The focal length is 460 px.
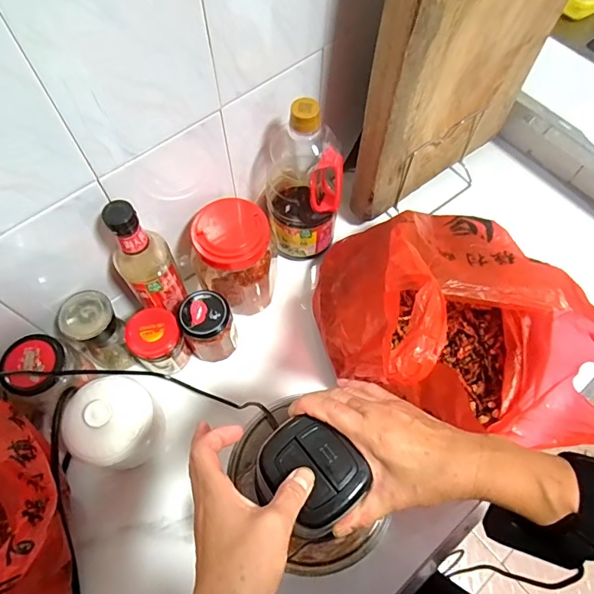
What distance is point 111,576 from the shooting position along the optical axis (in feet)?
1.76

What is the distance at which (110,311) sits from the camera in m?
0.55

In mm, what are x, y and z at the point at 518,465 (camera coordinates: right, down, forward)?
(157, 119, 323)

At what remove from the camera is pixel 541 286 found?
1.725ft

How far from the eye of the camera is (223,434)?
360 millimetres

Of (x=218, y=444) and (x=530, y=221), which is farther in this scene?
(x=530, y=221)

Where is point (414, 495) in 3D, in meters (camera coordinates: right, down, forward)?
(0.086, 0.146, 0.335)

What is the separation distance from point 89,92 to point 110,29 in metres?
0.05

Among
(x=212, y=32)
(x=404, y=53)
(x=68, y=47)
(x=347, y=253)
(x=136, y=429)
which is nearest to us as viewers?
(x=68, y=47)

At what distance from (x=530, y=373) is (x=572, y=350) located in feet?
0.20

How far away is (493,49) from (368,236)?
291 mm

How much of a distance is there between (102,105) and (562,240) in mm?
815

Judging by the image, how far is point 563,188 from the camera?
81.4 cm

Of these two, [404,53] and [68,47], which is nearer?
[68,47]

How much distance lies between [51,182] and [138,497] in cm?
38.3

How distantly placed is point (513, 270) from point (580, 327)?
99 millimetres

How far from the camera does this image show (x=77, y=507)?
56.7cm

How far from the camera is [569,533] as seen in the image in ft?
1.02

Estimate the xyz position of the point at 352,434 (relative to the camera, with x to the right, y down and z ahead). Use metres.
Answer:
(0.042, 0.104, 0.347)

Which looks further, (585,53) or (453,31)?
(585,53)

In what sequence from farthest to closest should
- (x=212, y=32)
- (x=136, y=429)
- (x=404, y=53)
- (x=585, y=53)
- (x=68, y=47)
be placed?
(x=585, y=53) → (x=136, y=429) → (x=404, y=53) → (x=212, y=32) → (x=68, y=47)

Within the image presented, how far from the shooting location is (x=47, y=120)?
0.38 metres

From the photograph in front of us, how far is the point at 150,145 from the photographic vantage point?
0.46 meters
